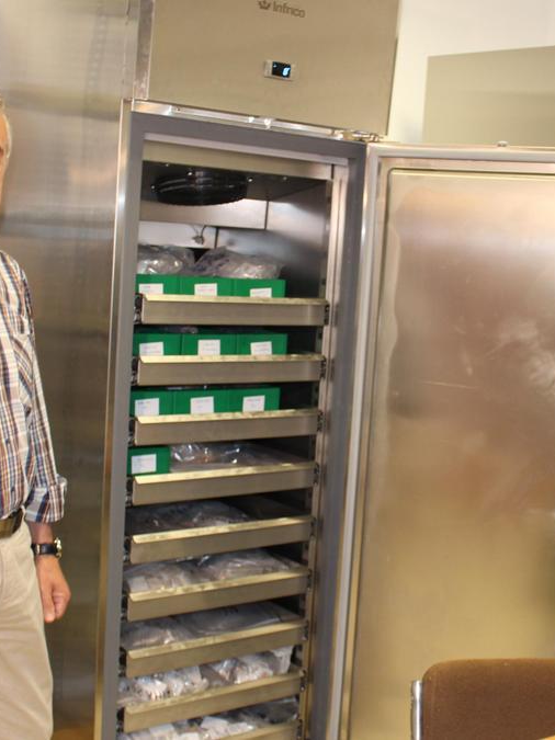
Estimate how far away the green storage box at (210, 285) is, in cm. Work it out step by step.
Endpoints: (181, 285), (233, 286)
Actual size ≈ 12.3 cm
Size in the image = √((233 - 181)² + (286 - 285)²) = 52 px
Focal length ≈ 1040 px
Distance = focal length · actual size / size in the image = 1040 · 12.3 / 52 = 246.0 cm
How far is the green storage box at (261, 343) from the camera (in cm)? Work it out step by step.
Endpoints: (234, 344), (287, 343)
Actual size ≈ 13.6 cm
Size in the image = √((287 - 234)² + (344 - 343)²) = 53 px
Distance = focal length · actual size / size in the image = 1040 · 13.6 / 53 = 266.9 cm
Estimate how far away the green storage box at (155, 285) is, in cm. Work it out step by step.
Endpoints: (136, 283), (181, 283)
Actual size ≈ 10.4 cm
Size in the image = 181 - 136 = 45 px
Distance = focal length · actual size / size in the image = 1040 · 10.4 / 45 = 240.4 cm
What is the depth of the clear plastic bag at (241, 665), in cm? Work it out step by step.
Endpoints: (200, 674), (293, 655)
Actual size ≈ 25.4 cm
Size in the image = √((293 - 200)² + (674 - 655)²) = 95 px
Distance = focal length · actual size / size in the image = 1040 · 25.4 / 95 = 278.1 cm
